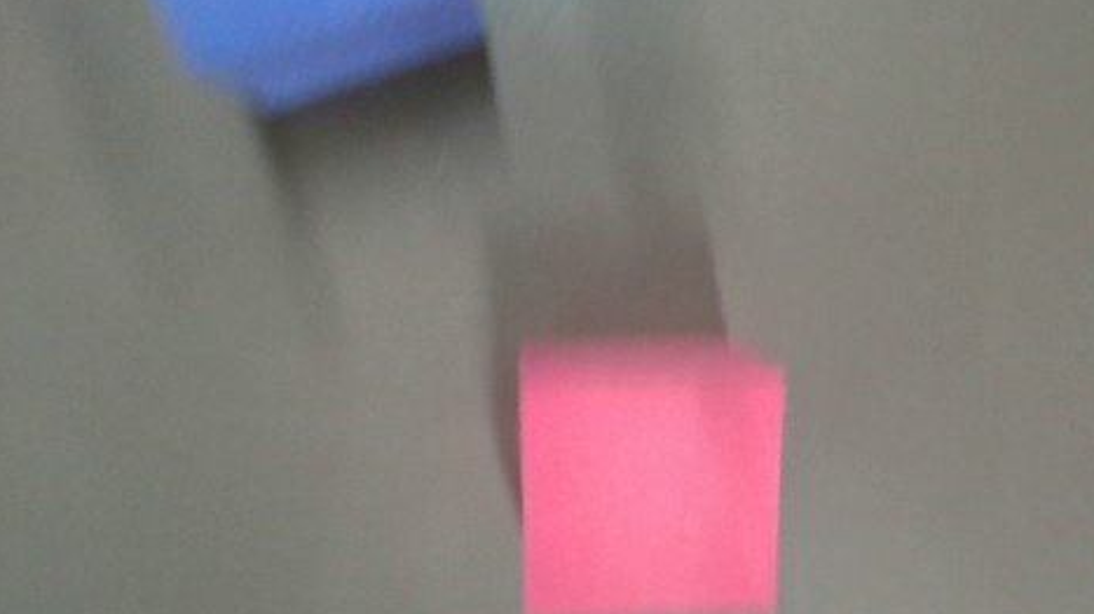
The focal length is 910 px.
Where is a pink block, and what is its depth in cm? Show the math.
Pixel: (652, 437)
Edges: (523, 487), (778, 487)
Size in pixels = 778 − 523 = 255 px
True size ≈ 6.0 cm
Depth = focal length × true size / size in pixels = 910 × 6.0 / 255 = 21.4 cm
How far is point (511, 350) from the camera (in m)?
0.261
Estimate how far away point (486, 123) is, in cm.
24.5
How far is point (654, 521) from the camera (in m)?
0.213
